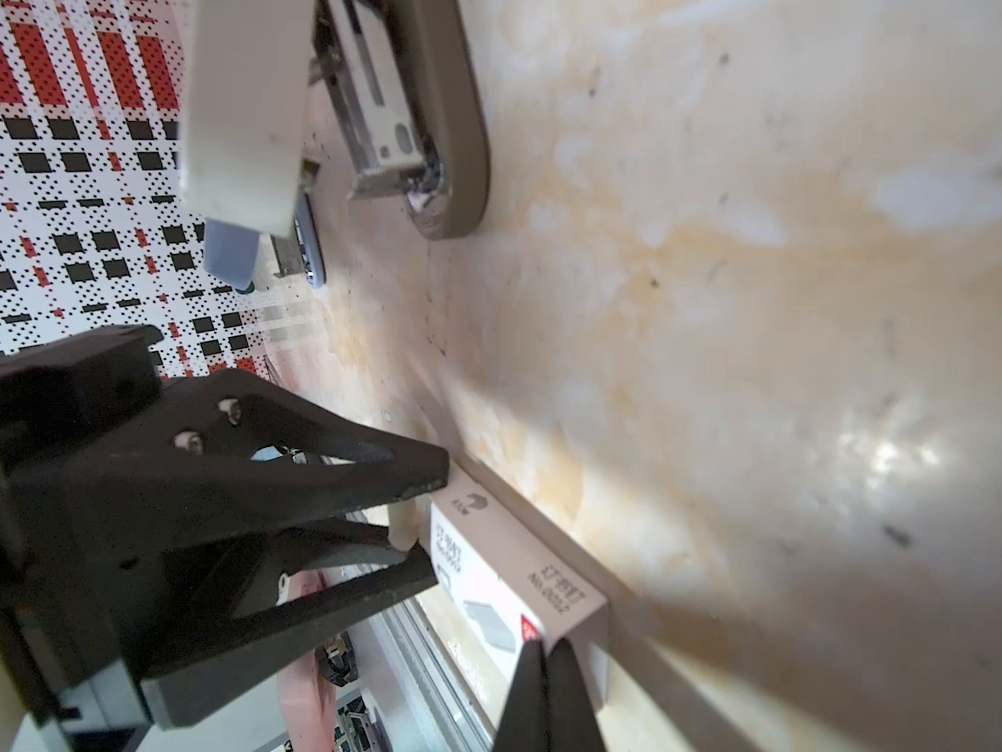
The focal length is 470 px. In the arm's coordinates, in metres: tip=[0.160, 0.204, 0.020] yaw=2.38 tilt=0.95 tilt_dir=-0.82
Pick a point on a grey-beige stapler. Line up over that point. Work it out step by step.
Grey-beige stapler: pixel (413, 108)
Spot straight below the gripper: (593, 630)
Error right in the image ≈ -0.042 m
Error up in the image ≈ 0.097 m
Image right, in the arm's axes = (cos(yaw), sin(yaw)) = (cos(2.38), sin(2.38)) = (-0.724, 0.690)
Image up, in the arm's axes = (-sin(yaw), cos(yaw)) = (-0.690, -0.724)
Move = error right · image right + error up · image up = -0.042 · (-0.724, 0.690) + 0.097 · (-0.690, -0.724) = (-0.037, -0.099) m
New position = tip + move = (0.160, 0.204) + (-0.037, -0.099) = (0.123, 0.105) m
Distance to move = √((-0.037)² + (-0.099)²) = 0.106 m
Lined up to begin with (within 0.02 m)? 0.106 ≥ 0.02, so no
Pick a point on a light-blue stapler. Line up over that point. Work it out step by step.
Light-blue stapler: pixel (229, 251)
Spot straight below the gripper: (593, 630)
Error right in the image ≈ -0.197 m
Error up in the image ≈ 0.060 m
Image right, in the arm's axes = (cos(yaw), sin(yaw)) = (cos(2.38), sin(2.38)) = (-0.724, 0.690)
Image up, in the arm's axes = (-sin(yaw), cos(yaw)) = (-0.690, -0.724)
Move = error right · image right + error up · image up = -0.197 · (-0.724, 0.690) + 0.060 · (-0.690, -0.724) = (0.101, -0.179) m
New position = tip + move = (0.160, 0.204) + (0.101, -0.179) = (0.261, 0.025) m
Distance to move = √(0.101² + (-0.179)²) = 0.206 m
Lined up to begin with (within 0.02 m)? 0.206 ≥ 0.02, so no
